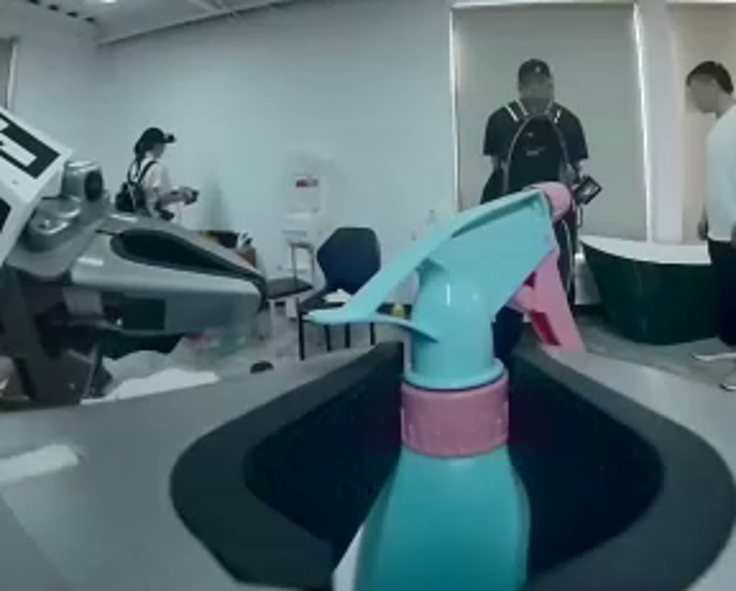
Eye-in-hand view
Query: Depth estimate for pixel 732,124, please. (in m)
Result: Approximately 1.11 metres.
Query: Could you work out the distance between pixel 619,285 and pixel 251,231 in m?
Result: Approximately 2.94 metres.
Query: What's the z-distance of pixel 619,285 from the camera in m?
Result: Approximately 2.12 metres.
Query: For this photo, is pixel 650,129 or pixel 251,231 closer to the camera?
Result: Pixel 650,129.
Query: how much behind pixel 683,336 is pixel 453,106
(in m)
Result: Approximately 0.61 metres.
